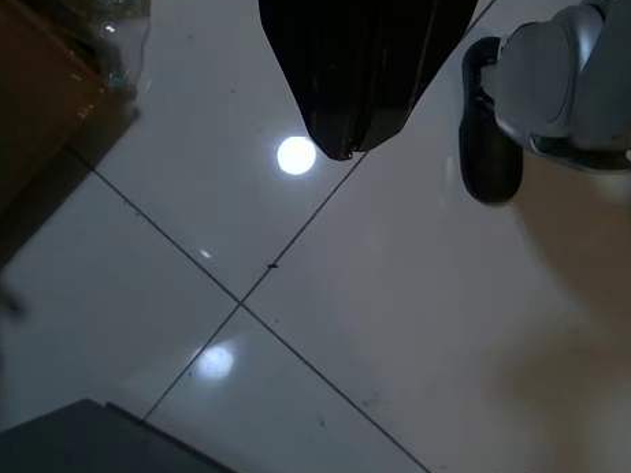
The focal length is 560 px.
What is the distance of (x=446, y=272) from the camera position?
0.64 metres

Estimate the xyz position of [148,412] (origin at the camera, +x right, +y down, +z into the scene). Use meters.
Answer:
(-0.201, 0.210, 0.679)

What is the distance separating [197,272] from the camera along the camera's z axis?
661 mm

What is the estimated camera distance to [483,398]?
2.110 feet

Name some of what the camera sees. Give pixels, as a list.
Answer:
- clear plastic bottle [117, 3]

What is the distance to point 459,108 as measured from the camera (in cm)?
61.8

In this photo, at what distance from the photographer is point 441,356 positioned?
648mm

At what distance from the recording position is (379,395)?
668 millimetres

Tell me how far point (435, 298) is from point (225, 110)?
330mm

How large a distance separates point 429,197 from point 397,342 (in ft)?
0.57

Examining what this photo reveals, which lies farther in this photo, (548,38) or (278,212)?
(278,212)

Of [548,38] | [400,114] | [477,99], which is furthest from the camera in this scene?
[477,99]

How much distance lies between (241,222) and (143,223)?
0.12 metres

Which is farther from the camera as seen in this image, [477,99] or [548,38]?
[477,99]

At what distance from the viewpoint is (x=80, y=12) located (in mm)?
628

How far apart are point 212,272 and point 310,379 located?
170 millimetres

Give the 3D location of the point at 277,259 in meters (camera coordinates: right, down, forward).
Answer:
(-0.045, 0.026, 0.656)

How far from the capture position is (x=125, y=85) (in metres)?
0.63
